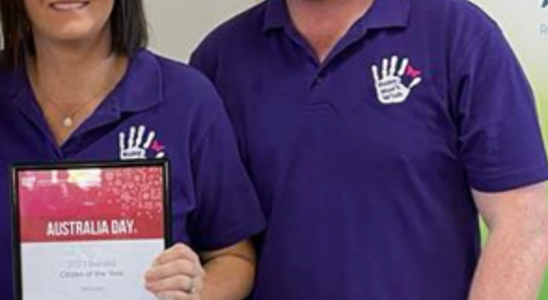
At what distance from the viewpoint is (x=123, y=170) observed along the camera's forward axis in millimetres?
1615

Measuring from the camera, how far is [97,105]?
175 cm

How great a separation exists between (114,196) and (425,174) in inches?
24.4

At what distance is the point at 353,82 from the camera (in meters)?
1.87

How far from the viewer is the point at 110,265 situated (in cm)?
162

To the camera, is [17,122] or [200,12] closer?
[17,122]

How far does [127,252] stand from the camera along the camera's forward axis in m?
1.62

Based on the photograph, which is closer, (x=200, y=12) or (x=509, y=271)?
(x=509, y=271)

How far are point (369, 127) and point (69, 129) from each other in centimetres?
57

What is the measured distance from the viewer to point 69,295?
161 centimetres

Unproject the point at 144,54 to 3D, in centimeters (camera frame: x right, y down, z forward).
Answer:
(-25, -18, 182)

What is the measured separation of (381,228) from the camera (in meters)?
1.87

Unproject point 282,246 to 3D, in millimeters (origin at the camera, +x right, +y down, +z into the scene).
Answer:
(15, 188, 1879)

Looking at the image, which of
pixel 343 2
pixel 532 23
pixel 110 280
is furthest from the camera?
pixel 532 23

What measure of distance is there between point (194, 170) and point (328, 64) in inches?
13.6

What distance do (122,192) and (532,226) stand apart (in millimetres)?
783

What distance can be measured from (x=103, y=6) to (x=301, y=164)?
0.49m

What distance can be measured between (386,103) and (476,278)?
37 centimetres

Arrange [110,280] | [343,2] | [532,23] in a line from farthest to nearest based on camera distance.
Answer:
[532,23]
[343,2]
[110,280]

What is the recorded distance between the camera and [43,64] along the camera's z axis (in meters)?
1.80

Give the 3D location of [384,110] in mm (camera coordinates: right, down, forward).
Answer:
(210, -75, 1864)

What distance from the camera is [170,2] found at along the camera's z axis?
300cm

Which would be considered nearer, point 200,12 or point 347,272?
point 347,272
